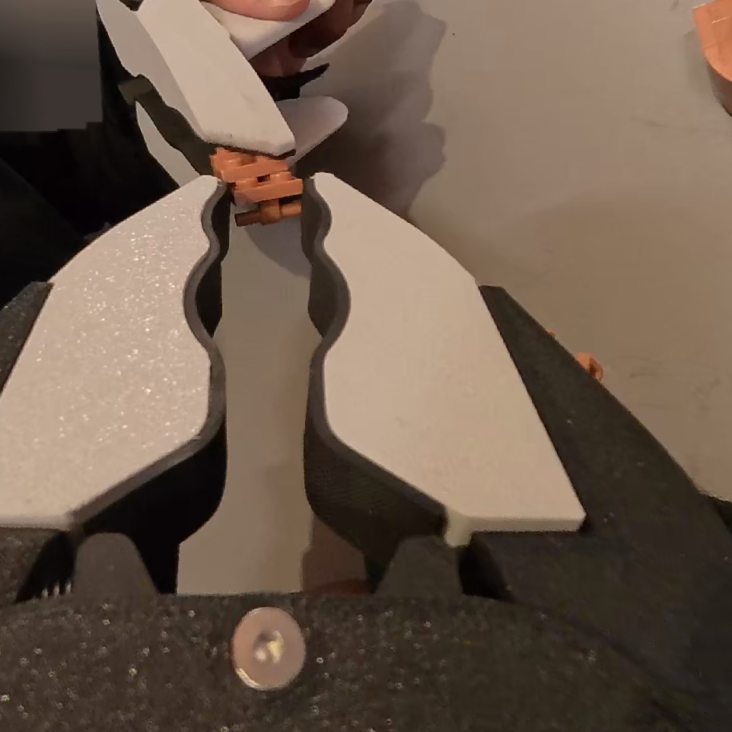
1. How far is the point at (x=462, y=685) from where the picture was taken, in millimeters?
The depth is 57 millimeters.
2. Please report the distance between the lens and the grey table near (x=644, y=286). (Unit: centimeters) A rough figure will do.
About 16 centimeters.
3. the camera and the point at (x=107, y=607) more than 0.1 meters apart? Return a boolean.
False
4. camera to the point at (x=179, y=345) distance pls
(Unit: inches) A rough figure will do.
Depth: 3 inches.
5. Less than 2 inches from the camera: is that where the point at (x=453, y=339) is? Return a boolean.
False
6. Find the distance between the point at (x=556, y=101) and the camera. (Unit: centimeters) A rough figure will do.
Depth: 20 centimeters.
